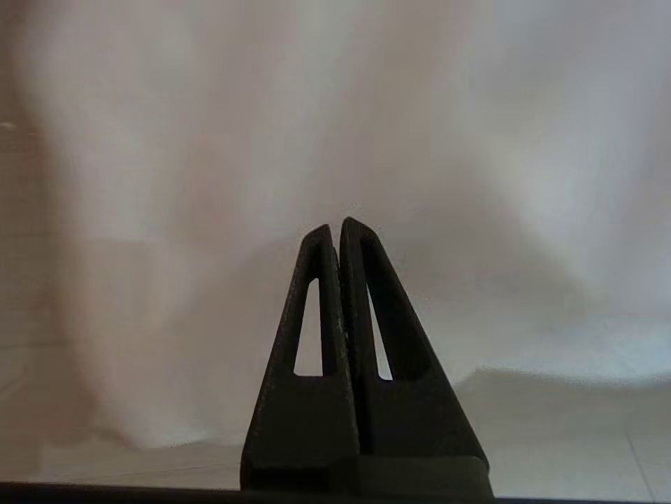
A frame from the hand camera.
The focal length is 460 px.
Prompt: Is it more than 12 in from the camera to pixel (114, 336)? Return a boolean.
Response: True

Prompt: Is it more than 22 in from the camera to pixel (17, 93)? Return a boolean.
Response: True

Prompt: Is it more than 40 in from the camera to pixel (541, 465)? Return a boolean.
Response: False

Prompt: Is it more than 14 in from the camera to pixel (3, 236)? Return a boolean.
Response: True

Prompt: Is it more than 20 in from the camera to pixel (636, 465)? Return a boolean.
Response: True

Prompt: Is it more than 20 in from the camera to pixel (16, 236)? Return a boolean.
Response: True

